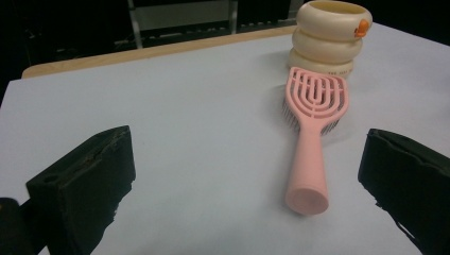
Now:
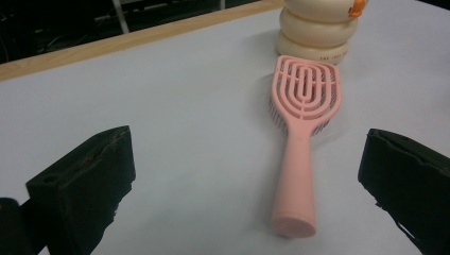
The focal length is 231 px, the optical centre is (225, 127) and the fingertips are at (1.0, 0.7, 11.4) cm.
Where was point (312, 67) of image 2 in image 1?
[322, 78]
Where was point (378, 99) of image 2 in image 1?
[381, 110]
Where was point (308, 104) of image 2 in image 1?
[318, 106]
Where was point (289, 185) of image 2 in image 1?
[303, 165]
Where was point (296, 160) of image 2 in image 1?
[309, 148]
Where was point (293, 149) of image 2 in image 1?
[305, 140]
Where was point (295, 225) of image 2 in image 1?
[310, 199]
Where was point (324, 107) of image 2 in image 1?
[333, 109]
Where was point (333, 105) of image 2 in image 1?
[341, 108]
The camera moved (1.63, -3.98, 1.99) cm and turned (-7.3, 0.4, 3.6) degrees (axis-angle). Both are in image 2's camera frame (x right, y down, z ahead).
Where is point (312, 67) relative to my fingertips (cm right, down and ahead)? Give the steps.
In image 1: (322, 78)
Lens distortion: small
Corrected for the turn = (322, 78) rotated by (7.3, -0.4, -3.6) degrees = (319, 40)
Disparity in y = 40 - 67 = -27 px
Pixels from centre = 40 - 127 = -87 px
Depth = (focal length × move down - pixels from centre × move ahead) / disparity = (231 × (-3.98) - (-87) × 1.99) / (-27) = (-919.38 - (-173.13)) / (-27) = -746.25 / (-27) = 27.6 cm
Right of the camera = (x - centre x) × depth / focal length = (312 - 225) × 27.6 / 231 = 10.4 cm
Down from the camera = (y - centre y) × depth / focal length = (67 - 127) × 27.6 / 231 = -7.2 cm
From the fingertips = (right, down, depth) - fingertips = (10.4, -7.2, 27.6) - (1.0, 0.7, 11.4) = (9.4, -7.9, 16.2) cm
Would closing now pinch that exact spot? no
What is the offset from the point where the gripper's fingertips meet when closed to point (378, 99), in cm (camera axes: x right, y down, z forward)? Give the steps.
In image 1: (381, 110)
Lens distortion: small
Corrected for the turn = (381, 110) rotated by (7.3, -0.4, -3.6) degrees = (379, 70)
Disparity in y = 70 - 99 = -29 px
Pixels from centre = 70 - 127 = -57 px
Depth = (focal length × move down - pixels from centre × move ahead) / disparity = (231 × (-3.98) - (-57) × 1.99) / (-29) = (-919.38 - (-113.43)) / (-29) = -805.95 / (-29) = 27.8 cm
Right of the camera ≈ 18.6 cm
Down from the camera ≈ -3.5 cm
From the fingertips = (right, down, depth) - fingertips = (18.6, -3.5, 27.8) - (1.0, 0.7, 11.4) = (17.6, -4.2, 16.4) cm
Would closing now pinch that exact spot? no
